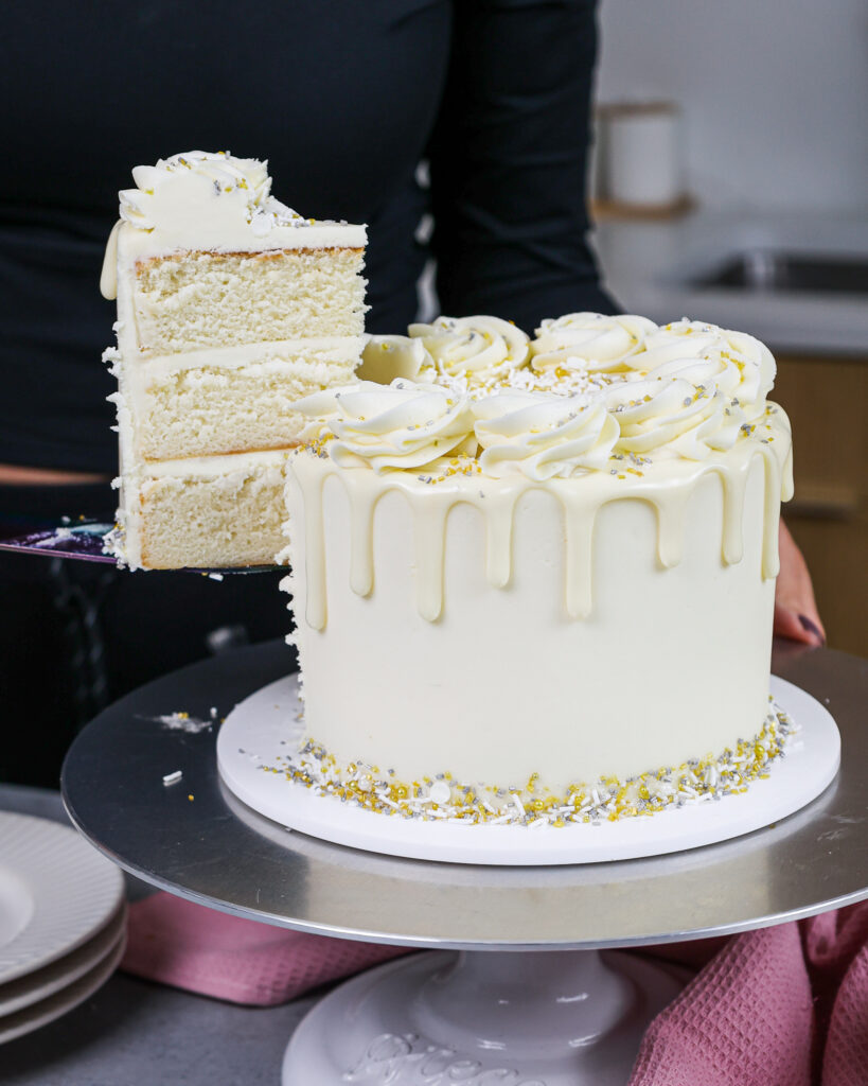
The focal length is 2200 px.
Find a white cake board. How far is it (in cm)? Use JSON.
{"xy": [516, 845], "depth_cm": 70.2}
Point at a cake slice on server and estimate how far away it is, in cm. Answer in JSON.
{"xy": [218, 353], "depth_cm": 78.3}
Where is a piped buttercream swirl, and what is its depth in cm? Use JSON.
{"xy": [206, 194], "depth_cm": 75.3}
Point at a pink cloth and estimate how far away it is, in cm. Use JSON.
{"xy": [235, 953], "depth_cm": 78.2}
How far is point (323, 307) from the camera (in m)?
0.792
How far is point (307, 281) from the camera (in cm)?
78.5
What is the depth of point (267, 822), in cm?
73.9
